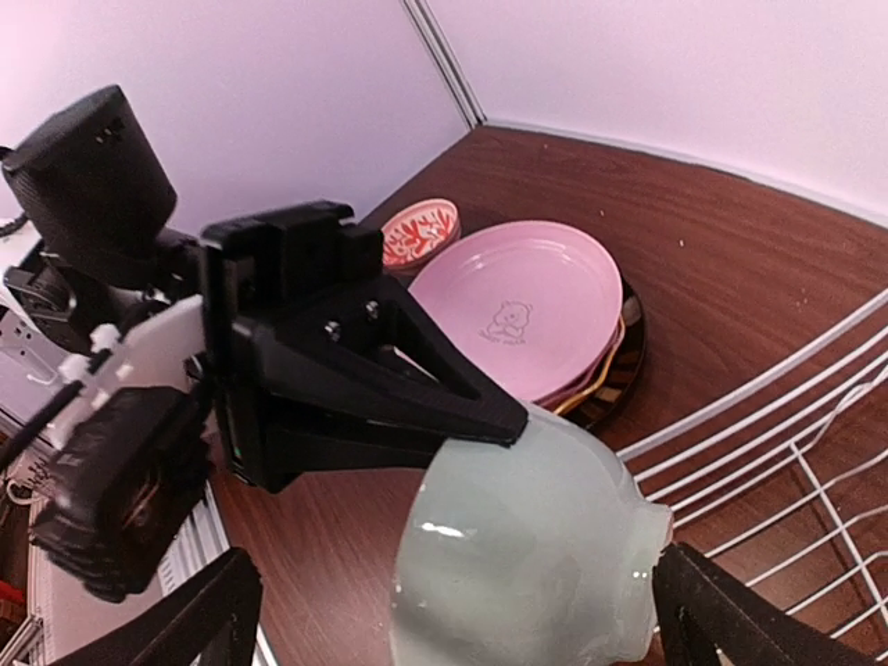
**Question:** would 70 cm of forward travel leave the gripper short of the pink plate at pixel (525, 294)
Reply YES or NO.
**Answer:** NO

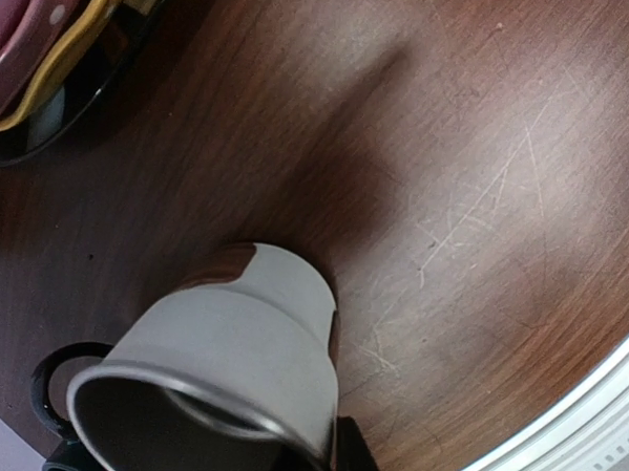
**Question:** would 6 cm of forward travel leave the gripper short of the yellow plate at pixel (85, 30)
Reply YES or NO.
**Answer:** NO

